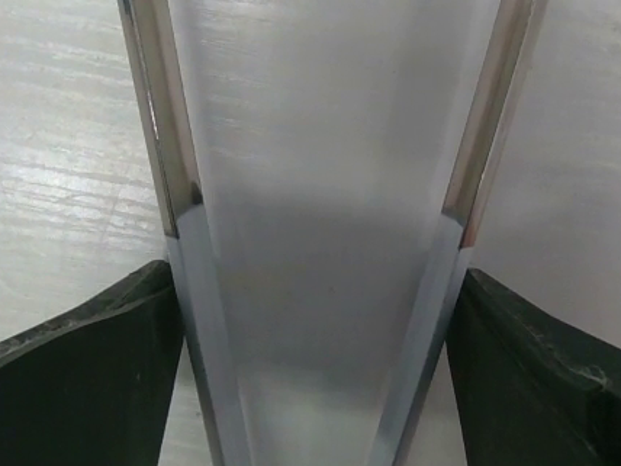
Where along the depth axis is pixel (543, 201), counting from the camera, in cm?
Along the camera's viewing axis, pixel (543, 201) is 14.4 cm out.
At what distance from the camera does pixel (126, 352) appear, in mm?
From the viewpoint of this photo, pixel (126, 352) is 109 mm away.
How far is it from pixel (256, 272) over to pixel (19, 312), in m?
The segment joining pixel (256, 272) and pixel (19, 312) has a length of 0.059 m.
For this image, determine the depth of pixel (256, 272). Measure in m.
From where the picture was taken, pixel (256, 272) is about 0.151 m away.
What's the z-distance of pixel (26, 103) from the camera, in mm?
The range from the camera to pixel (26, 103) is 140 mm.
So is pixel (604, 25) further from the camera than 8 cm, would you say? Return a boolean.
True
